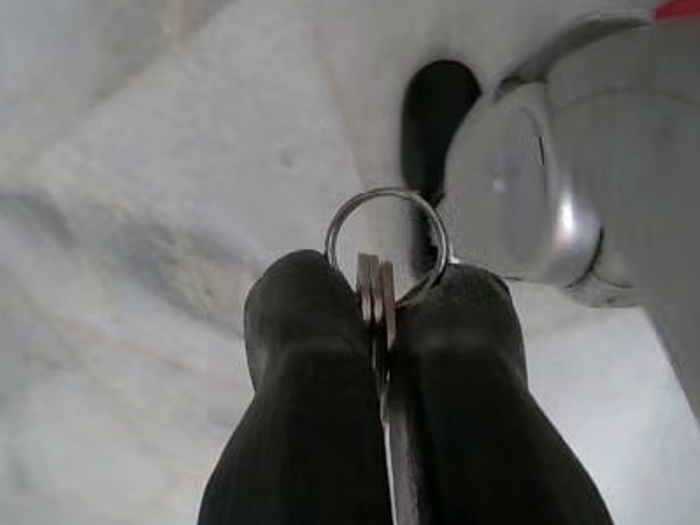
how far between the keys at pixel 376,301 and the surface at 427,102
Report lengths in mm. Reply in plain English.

I get 486 mm.

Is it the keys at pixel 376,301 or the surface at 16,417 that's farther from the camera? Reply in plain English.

The farther one is the surface at 16,417.

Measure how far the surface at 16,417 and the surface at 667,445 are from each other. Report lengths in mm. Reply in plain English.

The distance is about 578 mm.

